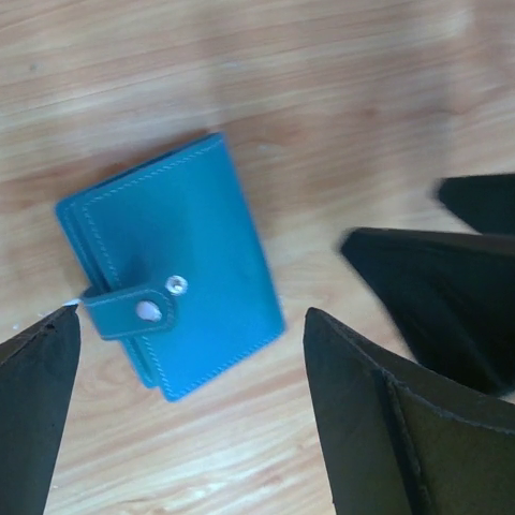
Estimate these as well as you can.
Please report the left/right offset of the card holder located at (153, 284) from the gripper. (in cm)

left: 1.5

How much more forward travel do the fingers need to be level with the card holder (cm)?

3.0

